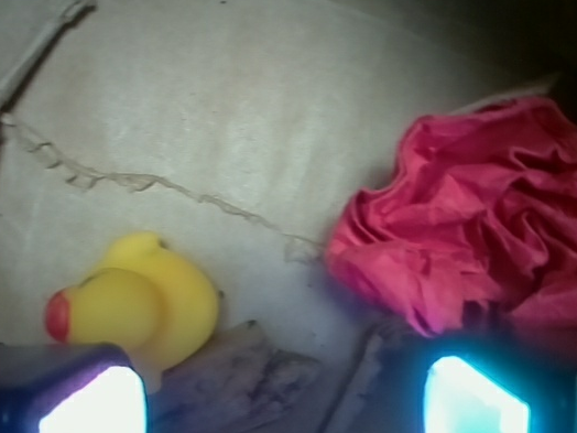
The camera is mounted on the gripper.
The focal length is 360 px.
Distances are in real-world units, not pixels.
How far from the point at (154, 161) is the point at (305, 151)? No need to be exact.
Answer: Roughly 4 cm
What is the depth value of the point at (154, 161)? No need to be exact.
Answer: Roughly 9 cm
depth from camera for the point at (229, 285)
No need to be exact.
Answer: Roughly 9 cm
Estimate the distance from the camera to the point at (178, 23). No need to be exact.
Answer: Roughly 9 cm
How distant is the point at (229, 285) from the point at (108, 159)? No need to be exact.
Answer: Roughly 4 cm
